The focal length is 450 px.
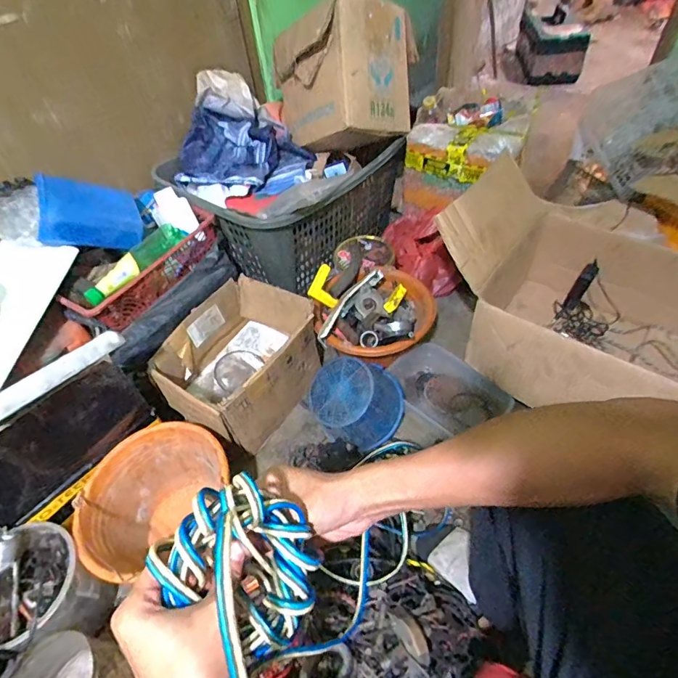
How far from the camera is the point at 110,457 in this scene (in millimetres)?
789

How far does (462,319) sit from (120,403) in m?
0.802

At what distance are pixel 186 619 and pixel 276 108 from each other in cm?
117.1

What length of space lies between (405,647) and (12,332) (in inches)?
31.77

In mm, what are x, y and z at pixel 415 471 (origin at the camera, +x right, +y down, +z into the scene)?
(66, 114, 384)

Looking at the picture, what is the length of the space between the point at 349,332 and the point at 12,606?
702mm

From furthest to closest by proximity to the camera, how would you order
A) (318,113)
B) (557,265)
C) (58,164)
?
1. (557,265)
2. (318,113)
3. (58,164)

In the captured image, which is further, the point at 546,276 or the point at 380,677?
the point at 546,276

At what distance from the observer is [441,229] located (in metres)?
0.851

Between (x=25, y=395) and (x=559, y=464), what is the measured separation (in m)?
0.644

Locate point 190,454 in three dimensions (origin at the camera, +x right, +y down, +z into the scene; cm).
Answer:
(-28.4, 22.1, 85.2)

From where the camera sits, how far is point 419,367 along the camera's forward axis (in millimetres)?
1019

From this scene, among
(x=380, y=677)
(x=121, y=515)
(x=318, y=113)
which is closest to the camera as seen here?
(x=380, y=677)

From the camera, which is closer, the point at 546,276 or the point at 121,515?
the point at 121,515

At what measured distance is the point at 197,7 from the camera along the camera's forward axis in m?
1.017

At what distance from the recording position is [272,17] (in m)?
1.183

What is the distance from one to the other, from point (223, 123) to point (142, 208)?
0.295 m

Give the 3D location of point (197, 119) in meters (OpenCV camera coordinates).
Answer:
(-0.346, -0.538, 1.091)

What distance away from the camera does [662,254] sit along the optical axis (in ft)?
3.014

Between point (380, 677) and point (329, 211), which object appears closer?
point (380, 677)

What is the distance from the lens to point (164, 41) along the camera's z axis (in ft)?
3.206

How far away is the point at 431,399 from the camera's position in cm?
95.8

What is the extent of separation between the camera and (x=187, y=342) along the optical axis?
92.3cm
